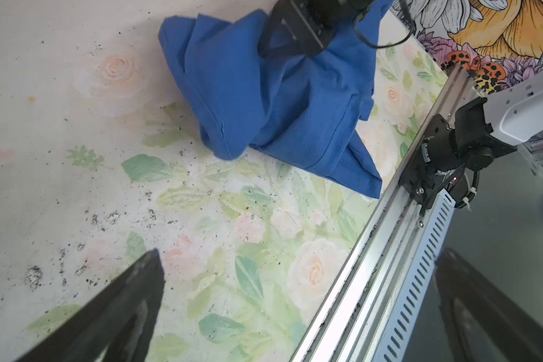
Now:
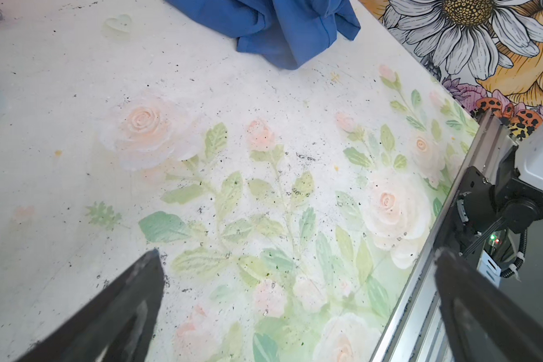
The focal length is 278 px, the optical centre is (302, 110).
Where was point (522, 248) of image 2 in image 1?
[475, 184]
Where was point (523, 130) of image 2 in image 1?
[487, 81]
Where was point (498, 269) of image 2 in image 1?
[453, 201]
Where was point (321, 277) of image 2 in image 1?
[296, 210]
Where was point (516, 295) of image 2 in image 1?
[466, 222]
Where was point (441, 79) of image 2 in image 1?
[416, 32]
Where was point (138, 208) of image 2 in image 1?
[120, 151]
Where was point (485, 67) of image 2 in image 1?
[457, 20]
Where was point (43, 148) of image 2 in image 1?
[16, 94]
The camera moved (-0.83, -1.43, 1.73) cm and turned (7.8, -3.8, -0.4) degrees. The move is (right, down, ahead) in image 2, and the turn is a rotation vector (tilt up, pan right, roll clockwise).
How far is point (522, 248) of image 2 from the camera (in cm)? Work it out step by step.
Match in image 1: (475, 184)
Lens distortion: small, but non-square pixels can throw off triangulation
Depth by eye ≈ 47.8 cm
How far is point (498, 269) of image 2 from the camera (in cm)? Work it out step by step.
Match in image 1: (453, 201)
Lens distortion: small, but non-square pixels can throw off triangulation
Depth by eye ≈ 46.3 cm
